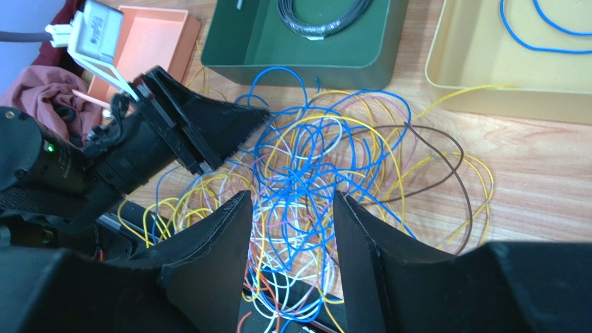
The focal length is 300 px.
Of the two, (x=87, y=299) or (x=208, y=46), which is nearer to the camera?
(x=87, y=299)

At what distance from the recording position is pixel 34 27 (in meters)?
0.59

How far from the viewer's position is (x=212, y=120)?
0.27m

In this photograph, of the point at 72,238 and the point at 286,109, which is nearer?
the point at 286,109

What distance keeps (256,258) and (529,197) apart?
256 mm

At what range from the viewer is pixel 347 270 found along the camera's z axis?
11.0 centimetres

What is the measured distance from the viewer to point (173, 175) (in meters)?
0.42

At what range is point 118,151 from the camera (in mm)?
239

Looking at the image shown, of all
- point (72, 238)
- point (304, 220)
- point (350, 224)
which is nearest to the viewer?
point (350, 224)

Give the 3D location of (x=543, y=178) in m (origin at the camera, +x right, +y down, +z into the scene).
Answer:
(0.191, 0.010, 0.224)

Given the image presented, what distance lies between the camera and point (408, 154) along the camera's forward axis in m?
0.27

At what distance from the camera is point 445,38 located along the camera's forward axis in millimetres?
256

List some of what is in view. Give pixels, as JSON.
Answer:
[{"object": "brown cable", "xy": [460, 151]}]

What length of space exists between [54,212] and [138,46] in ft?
1.28

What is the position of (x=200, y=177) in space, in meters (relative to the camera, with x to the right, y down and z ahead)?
(-0.120, 0.016, 0.389)

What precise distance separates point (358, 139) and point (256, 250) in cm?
16.3

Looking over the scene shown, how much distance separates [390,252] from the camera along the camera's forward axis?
7.3 centimetres

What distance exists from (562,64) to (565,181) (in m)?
0.09
